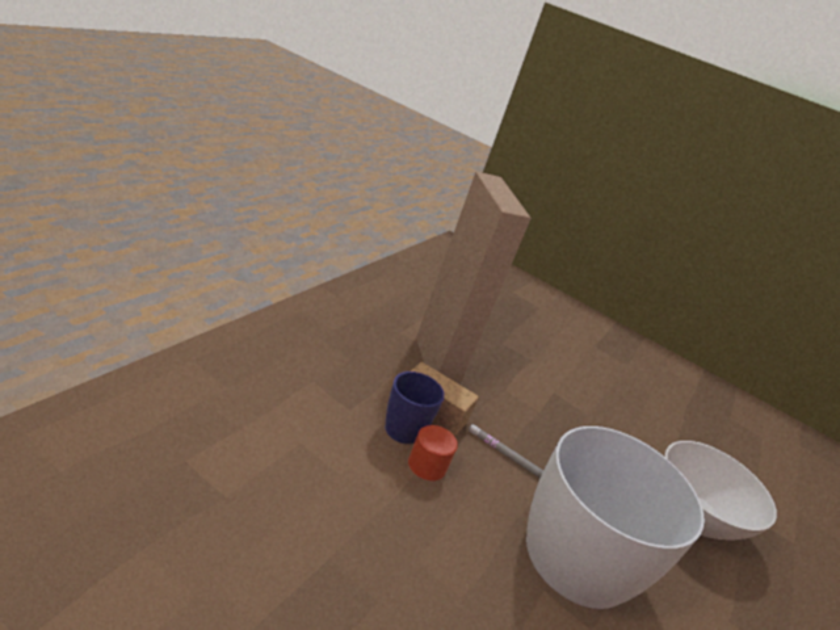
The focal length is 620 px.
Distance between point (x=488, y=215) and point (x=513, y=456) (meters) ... 0.24 meters
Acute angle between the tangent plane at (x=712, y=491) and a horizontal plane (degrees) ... 49 deg
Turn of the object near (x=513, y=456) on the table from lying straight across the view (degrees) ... 33 deg
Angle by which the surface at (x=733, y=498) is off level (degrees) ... 55 deg
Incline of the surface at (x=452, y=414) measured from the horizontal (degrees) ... 90 deg
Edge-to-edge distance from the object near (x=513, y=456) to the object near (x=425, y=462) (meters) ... 0.06 meters
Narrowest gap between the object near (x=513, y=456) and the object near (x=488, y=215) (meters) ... 0.05 meters
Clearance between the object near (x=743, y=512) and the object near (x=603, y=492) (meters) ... 0.05 meters
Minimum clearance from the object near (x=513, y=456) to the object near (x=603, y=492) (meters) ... 0.02 meters
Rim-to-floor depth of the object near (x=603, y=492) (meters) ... 0.09 meters
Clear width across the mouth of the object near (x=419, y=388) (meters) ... 0.05 meters
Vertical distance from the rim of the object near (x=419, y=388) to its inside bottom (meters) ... 0.05 meters
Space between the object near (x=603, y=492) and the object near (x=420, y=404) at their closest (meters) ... 0.11 meters
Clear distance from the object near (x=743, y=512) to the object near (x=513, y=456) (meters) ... 0.09 meters
